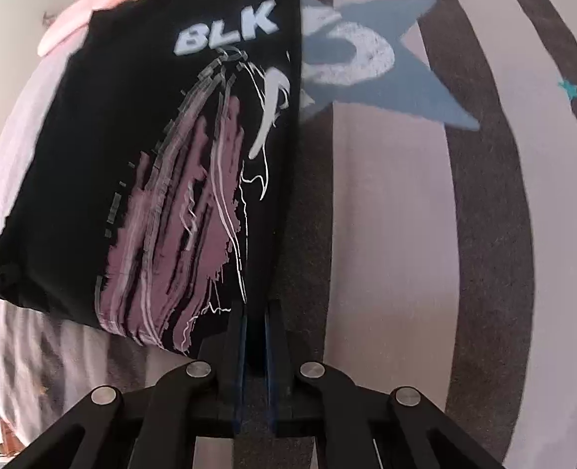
Q: How far off is pixel (14, 116) from whoever took this picture? Report lengths in inches. Return JSON.
A: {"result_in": 14.2}
Q: From where this photo was taken, how far away is pixel (415, 103)? Report lengths in inches. Return JSON.
A: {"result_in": 5.6}
Q: Could you estimate how far pixel (57, 106) is from the camera? Report lengths in inches. Return JSON.
A: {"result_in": 9.3}
Q: depth of pixel (202, 38) relative to pixel (452, 88), how much more
Report lengths in inches. Return JSON.
A: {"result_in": 2.1}
Q: I'd like the distance from the camera to pixel (103, 362). Report lengths in inches. Return JSON.
A: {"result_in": 6.2}
